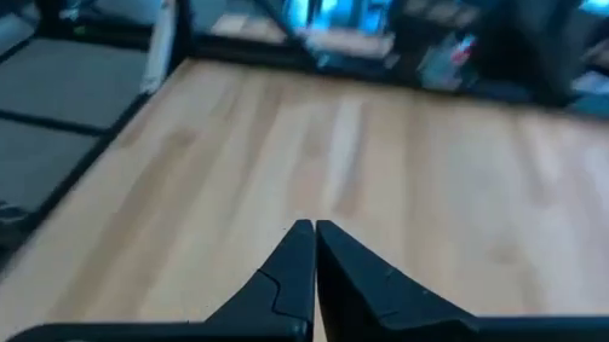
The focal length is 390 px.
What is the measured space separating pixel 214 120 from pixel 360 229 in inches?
9.97

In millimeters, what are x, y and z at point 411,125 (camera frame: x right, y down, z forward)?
(148, -64, 561)

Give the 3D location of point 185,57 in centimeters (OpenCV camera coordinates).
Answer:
(-19.8, -18.9, 64.9)

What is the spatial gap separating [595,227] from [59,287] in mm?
551

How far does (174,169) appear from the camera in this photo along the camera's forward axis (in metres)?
0.462

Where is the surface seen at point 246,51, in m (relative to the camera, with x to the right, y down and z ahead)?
(-0.097, -0.198, 0.652)

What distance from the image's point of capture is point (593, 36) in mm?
252

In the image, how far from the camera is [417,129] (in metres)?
0.555

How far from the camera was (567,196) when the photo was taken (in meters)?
0.480

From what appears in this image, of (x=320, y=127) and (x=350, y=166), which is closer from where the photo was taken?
(x=350, y=166)

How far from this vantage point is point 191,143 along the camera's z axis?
49.9 centimetres

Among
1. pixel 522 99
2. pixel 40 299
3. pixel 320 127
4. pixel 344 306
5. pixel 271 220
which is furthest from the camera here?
pixel 522 99

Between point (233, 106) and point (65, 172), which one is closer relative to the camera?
point (65, 172)

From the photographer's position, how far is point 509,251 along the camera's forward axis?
0.415m

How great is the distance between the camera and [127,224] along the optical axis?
0.401 metres

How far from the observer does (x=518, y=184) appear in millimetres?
490

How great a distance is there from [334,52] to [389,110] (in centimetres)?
15.1

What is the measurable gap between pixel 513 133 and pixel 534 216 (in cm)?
15.5

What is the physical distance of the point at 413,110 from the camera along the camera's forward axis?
1.934 ft

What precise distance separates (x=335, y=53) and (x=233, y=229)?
0.379 m

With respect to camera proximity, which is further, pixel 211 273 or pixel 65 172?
pixel 65 172

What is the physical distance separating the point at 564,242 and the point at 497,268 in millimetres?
93

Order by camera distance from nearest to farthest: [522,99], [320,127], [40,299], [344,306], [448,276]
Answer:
[344,306]
[40,299]
[448,276]
[320,127]
[522,99]
